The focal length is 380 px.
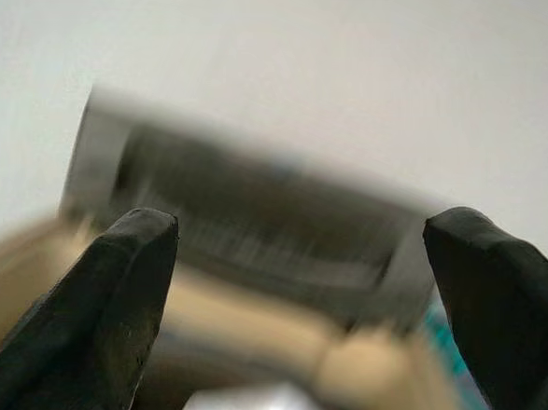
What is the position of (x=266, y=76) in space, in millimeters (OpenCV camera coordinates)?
(-9, -151, 442)

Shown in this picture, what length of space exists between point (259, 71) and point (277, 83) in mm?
25

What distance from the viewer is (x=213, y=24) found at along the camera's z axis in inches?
17.07

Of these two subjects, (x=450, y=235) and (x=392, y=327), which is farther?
(x=392, y=327)

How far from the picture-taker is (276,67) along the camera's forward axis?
439mm

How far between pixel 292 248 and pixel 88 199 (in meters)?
0.229

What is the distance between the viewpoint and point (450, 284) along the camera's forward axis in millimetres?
89

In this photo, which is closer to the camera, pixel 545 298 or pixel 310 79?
pixel 545 298

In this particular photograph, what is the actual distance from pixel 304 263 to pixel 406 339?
13.6 centimetres

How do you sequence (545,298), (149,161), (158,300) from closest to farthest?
(545,298) < (158,300) < (149,161)

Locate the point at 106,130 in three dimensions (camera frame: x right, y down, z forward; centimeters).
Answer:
(-17.2, -7.6, 38.5)

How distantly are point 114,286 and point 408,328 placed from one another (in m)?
0.410

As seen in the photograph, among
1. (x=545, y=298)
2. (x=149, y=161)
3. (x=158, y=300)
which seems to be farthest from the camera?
(x=149, y=161)

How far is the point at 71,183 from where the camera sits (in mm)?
406

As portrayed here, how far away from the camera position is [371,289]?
0.413 m

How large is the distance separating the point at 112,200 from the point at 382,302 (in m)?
0.312

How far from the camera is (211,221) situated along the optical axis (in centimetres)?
41.8

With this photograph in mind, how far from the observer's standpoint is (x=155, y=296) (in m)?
0.084

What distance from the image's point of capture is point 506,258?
2.71 inches

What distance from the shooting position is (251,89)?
447 mm

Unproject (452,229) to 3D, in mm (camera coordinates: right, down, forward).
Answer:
(41, 6, 89)

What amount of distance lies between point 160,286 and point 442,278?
6.8 cm
